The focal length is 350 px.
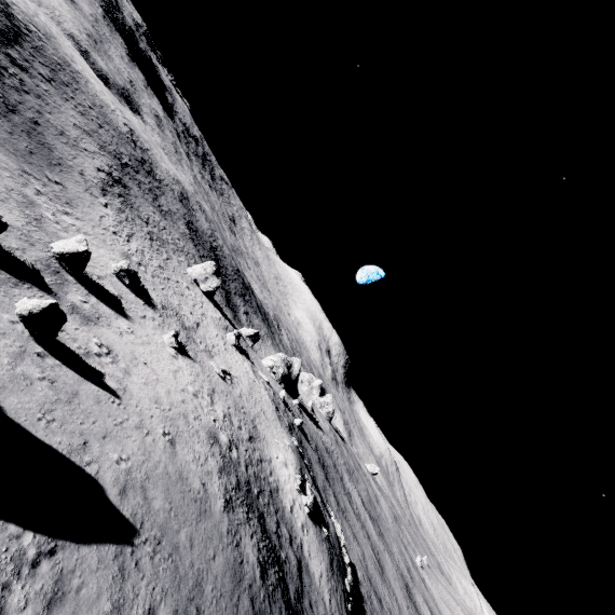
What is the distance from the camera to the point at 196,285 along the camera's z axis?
60.4m

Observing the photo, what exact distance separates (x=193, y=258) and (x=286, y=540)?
5925 centimetres

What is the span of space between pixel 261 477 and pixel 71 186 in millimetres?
36216

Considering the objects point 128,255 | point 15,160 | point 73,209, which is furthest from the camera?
point 128,255

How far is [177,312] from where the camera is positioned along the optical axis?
4014 cm

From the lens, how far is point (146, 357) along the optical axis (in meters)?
23.4

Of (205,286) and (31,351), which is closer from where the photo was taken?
(31,351)

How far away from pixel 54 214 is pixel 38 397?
2563cm

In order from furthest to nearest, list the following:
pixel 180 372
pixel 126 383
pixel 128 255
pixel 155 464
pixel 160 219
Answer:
pixel 160 219
pixel 128 255
pixel 180 372
pixel 126 383
pixel 155 464

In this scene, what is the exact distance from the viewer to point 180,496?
1478 centimetres

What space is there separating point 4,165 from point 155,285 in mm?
16892

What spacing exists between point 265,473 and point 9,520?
2254 cm

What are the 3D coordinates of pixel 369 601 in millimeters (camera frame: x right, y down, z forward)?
(7846, 37183, 43890)

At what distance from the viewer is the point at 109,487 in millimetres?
11540

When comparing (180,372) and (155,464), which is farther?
(180,372)

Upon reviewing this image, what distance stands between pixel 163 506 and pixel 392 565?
83.3m

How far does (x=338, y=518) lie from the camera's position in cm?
5211

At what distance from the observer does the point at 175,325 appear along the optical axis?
36264 millimetres

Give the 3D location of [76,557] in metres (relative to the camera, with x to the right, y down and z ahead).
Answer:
(-5.80, 6.26, 8.99)

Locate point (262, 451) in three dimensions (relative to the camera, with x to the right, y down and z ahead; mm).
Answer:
(-4011, 12892, 31294)

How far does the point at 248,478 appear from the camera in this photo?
24.0 metres

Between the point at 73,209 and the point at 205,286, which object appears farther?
the point at 205,286

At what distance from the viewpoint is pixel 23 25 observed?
47.0 m
